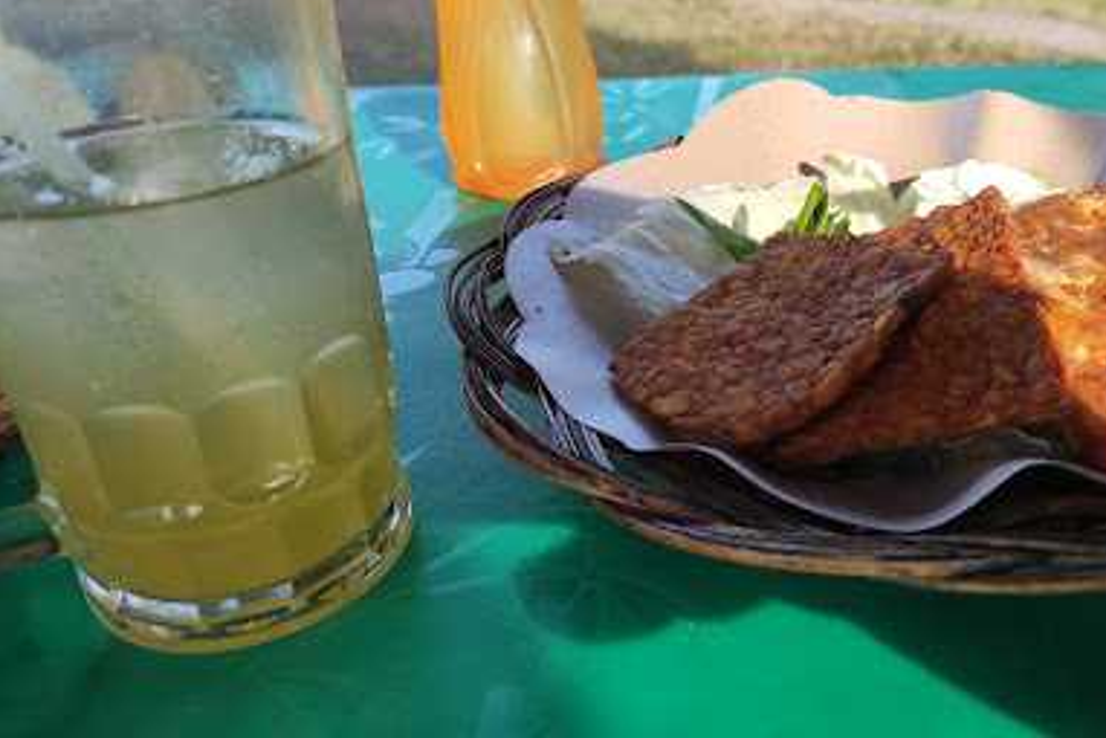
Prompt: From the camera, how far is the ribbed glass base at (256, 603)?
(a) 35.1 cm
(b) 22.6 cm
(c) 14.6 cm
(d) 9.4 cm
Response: a

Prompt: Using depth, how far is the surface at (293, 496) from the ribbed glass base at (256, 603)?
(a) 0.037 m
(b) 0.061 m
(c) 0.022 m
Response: c

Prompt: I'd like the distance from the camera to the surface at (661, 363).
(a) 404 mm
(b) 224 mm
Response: a

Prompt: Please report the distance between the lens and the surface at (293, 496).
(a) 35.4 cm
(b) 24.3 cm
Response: a

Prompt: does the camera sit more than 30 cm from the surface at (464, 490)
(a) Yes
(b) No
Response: a

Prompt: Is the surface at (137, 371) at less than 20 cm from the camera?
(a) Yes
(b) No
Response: b

